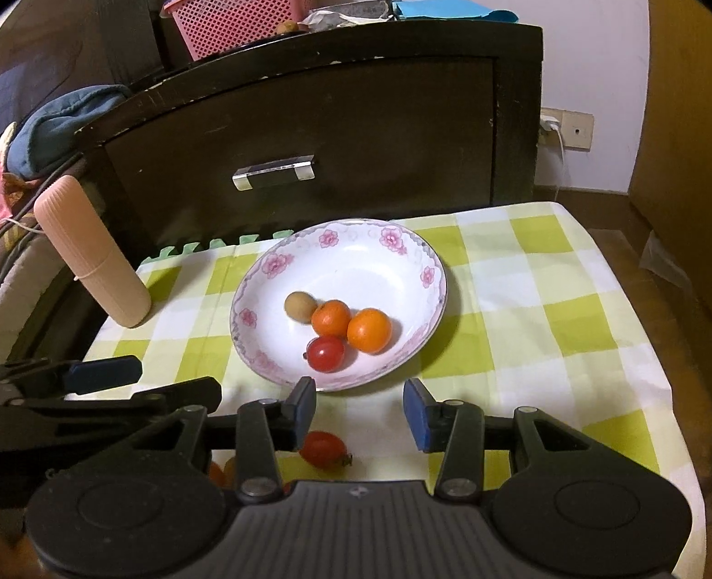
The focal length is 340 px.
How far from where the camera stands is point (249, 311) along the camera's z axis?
0.957 ft

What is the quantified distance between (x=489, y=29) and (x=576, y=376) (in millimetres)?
293

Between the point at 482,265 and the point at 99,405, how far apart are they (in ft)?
0.999

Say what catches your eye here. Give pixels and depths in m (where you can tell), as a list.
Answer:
- pink basket (236,19)
- brown longan (300,305): 0.276 m
- white flowered bowl (414,259): 0.297 m
- red cherry tomato (325,352): 0.242 m
- tall pink ribbed cylinder (93,252): 0.262 m

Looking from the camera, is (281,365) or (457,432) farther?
(281,365)

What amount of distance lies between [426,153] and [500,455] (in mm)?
275

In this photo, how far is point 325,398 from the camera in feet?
0.809

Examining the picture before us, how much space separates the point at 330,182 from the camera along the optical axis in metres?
0.349

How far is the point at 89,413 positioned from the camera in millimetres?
93

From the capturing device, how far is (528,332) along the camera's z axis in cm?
24.6

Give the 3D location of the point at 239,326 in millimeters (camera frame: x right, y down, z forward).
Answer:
(-98, 30, 274)

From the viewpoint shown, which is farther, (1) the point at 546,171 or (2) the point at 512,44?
(1) the point at 546,171

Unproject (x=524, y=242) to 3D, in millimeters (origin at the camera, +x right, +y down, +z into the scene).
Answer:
(167, -48, 307)

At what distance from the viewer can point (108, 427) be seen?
0.305 ft

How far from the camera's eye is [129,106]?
0.280 meters

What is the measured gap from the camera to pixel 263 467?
61 mm

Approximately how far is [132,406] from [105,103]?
1.697ft

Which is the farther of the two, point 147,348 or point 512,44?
point 147,348
